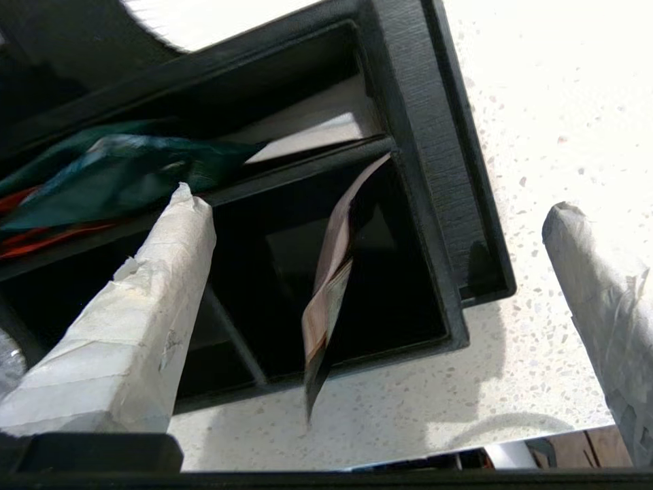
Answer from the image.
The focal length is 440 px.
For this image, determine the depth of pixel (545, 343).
~22.5 centimeters

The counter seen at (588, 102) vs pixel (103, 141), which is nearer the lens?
pixel (103, 141)

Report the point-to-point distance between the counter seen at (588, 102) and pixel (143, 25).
~20.0 centimeters

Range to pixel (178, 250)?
~10.1 centimeters

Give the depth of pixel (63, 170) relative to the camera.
~12.7 centimeters

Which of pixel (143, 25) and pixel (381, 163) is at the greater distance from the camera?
pixel (143, 25)

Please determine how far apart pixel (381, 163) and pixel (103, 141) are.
~8.0 centimeters

